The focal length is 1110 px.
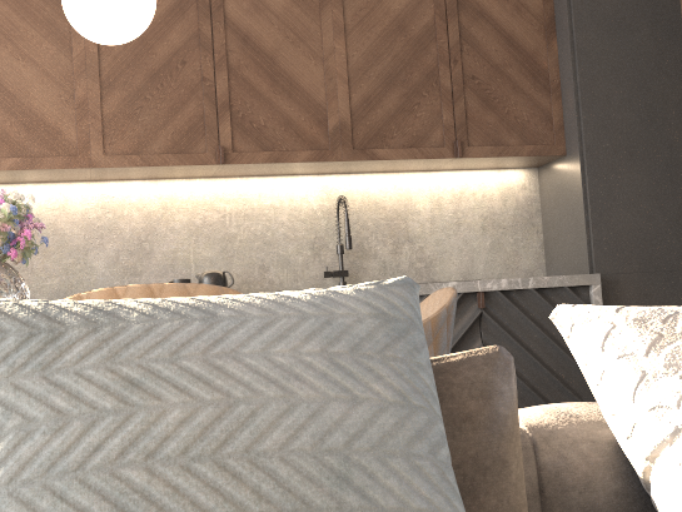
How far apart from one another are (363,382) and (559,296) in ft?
13.5

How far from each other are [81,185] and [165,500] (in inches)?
173

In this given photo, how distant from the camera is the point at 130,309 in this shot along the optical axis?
114 cm

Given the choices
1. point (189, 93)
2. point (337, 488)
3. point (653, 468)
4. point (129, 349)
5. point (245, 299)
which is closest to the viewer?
point (337, 488)

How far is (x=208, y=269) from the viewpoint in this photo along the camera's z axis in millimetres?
5282

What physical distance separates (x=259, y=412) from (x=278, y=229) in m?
4.36

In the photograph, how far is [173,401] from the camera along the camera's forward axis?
3.39 ft

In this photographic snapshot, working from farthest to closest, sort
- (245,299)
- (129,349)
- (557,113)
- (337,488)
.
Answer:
(557,113)
(245,299)
(129,349)
(337,488)

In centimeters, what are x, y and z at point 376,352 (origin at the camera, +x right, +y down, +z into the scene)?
(4, 10, 114)

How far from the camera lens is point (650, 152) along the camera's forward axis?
533cm

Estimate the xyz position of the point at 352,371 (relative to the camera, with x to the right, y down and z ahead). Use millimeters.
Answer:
(11, 115, 1104)

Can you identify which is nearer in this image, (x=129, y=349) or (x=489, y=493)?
(x=129, y=349)

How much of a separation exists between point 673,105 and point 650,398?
171 inches

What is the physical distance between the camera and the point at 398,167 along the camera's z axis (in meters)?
5.40

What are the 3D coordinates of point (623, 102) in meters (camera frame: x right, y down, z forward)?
(1.36, -0.74, 5.32)

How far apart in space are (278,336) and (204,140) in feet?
13.0

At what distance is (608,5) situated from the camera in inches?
211

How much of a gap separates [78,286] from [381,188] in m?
1.54

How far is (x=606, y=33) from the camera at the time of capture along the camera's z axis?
5.33 meters

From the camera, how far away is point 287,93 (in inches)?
201

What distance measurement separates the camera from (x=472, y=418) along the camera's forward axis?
4.06ft

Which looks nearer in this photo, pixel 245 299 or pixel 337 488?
pixel 337 488

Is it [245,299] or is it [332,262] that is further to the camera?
[332,262]
